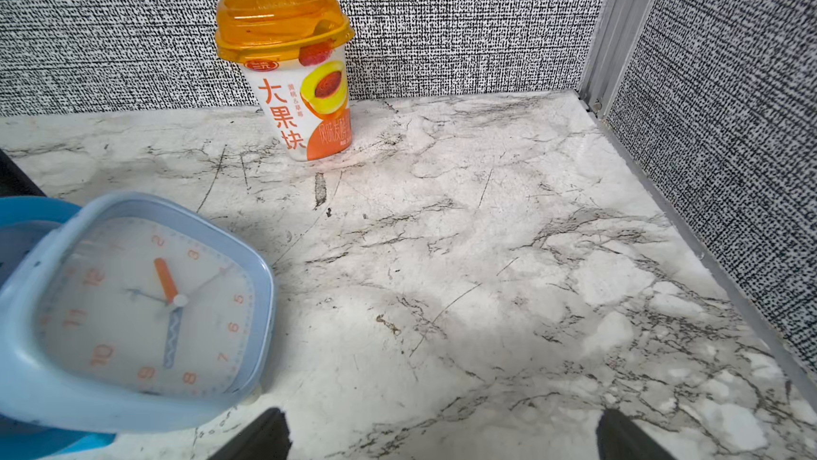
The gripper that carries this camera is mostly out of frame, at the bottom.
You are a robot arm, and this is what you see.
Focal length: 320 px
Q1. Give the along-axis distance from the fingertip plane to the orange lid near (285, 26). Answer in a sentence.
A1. In the pointing direction, the distance still to close between the jaws and the orange lid near (285, 26) is 20.2 centimeters.

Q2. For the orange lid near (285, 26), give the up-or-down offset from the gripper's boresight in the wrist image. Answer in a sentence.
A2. Looking through the wrist camera, the vertical separation between the gripper's forward line and the orange lid near (285, 26) is 11.9 centimeters up.

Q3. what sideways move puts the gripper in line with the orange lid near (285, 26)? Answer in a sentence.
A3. Taken left-right from the claw, the orange lid near (285, 26) is located 11.5 centimeters to the left.

